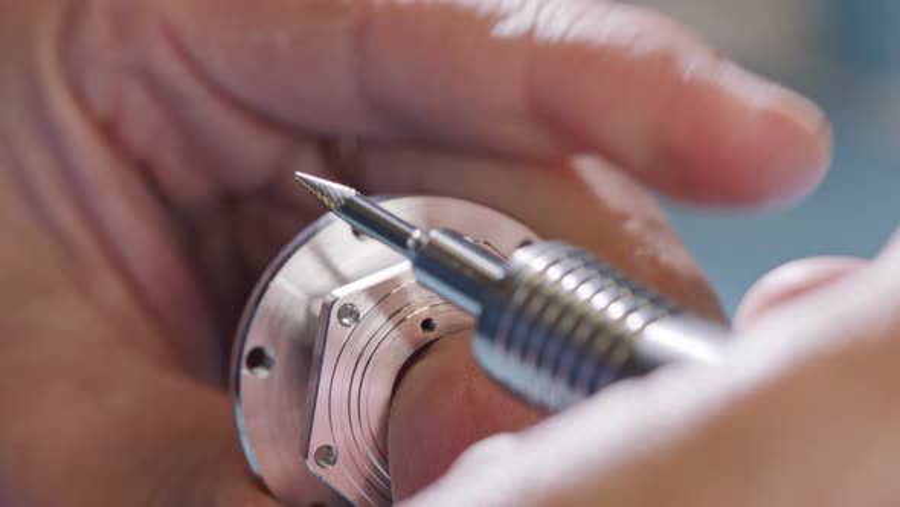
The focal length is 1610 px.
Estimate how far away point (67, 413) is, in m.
0.260
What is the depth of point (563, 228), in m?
0.231
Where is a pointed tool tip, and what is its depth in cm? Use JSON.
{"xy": [325, 190], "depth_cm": 18.6}
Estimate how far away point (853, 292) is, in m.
0.141
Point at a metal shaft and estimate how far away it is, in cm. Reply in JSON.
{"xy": [539, 307], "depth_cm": 15.8}
